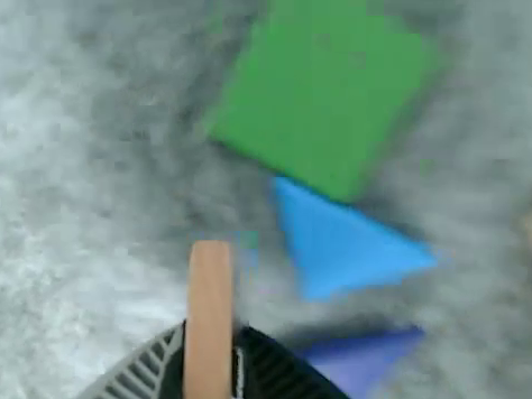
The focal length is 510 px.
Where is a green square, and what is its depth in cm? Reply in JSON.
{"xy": [331, 92], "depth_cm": 11.8}
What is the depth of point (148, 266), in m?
0.141
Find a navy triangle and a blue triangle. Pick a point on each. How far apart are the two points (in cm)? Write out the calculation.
Navy triangle: at (358, 359), depth ≈ 14.3 cm
Blue triangle: at (348, 248), depth ≈ 13.2 cm
Gap across the image ≈ 3.1 cm
Depth gap = 14.3 - 13.2 = 1.1 cm
Distance = √(gap across the image² + depth gap²) = √(3.1² + 1.1²) = 3.3 cm
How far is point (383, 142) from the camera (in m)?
0.125
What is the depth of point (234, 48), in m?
0.118
